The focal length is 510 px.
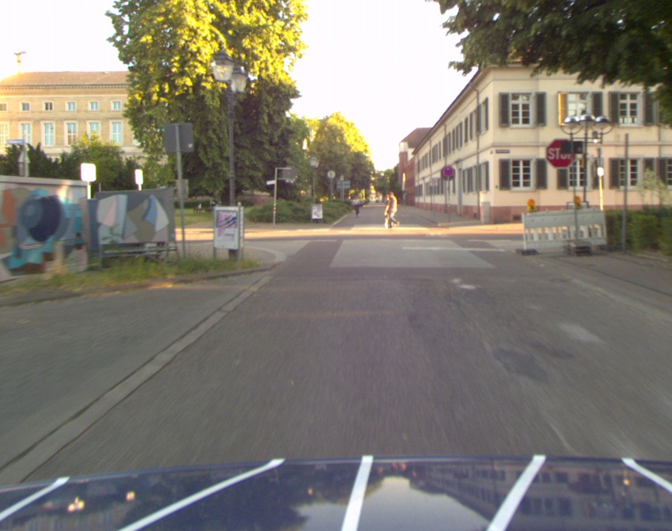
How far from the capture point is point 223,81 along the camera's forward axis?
10.1m

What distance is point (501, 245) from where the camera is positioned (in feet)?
55.1

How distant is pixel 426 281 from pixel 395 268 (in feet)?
5.98

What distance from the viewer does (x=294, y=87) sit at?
35.1 metres

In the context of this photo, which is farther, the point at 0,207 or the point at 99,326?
the point at 0,207

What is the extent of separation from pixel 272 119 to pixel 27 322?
103 ft

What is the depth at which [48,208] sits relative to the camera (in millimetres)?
9012

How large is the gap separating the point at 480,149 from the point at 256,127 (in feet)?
53.3

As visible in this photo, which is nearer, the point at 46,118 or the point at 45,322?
the point at 45,322

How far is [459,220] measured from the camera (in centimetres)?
3200

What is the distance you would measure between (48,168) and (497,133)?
29.6 metres

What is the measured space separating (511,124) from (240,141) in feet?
62.3

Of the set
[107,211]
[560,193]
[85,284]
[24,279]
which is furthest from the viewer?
[560,193]

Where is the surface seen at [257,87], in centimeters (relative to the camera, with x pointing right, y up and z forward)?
(-625, 1445, 4019)

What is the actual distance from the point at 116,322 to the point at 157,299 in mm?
1472

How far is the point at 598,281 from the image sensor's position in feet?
30.2

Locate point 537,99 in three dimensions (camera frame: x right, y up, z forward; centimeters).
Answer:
(1057, 862, 2495)

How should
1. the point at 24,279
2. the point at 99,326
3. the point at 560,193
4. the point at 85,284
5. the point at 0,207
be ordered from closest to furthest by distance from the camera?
the point at 99,326
the point at 0,207
the point at 24,279
the point at 85,284
the point at 560,193

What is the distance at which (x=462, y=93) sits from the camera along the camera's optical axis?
105 feet

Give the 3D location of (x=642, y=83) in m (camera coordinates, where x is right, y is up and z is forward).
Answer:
(5.73, 3.37, 8.76)

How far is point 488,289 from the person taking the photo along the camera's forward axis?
9.12 metres

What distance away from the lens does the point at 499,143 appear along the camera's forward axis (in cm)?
2557

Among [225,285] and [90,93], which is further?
[90,93]
